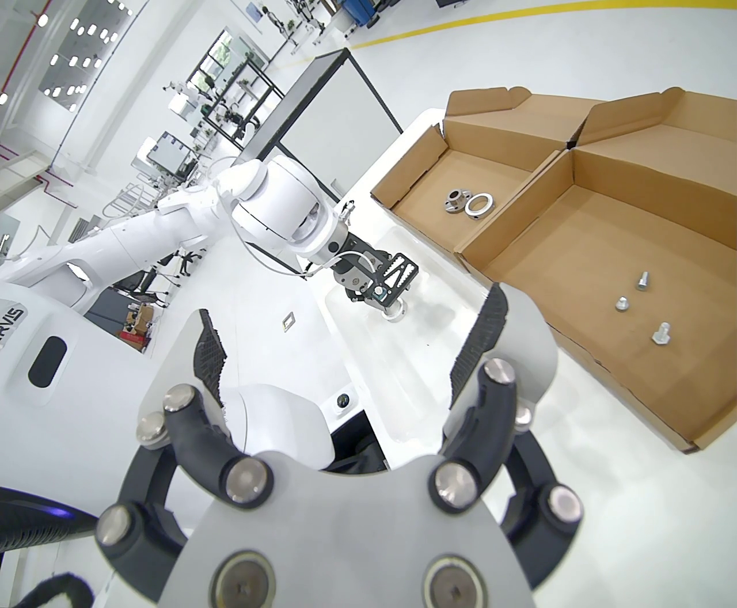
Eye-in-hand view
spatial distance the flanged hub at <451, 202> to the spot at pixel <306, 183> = 32.7 centimetres
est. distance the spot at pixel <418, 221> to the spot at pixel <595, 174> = 30.9 centimetres
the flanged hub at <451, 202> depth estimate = 53.6 centimetres
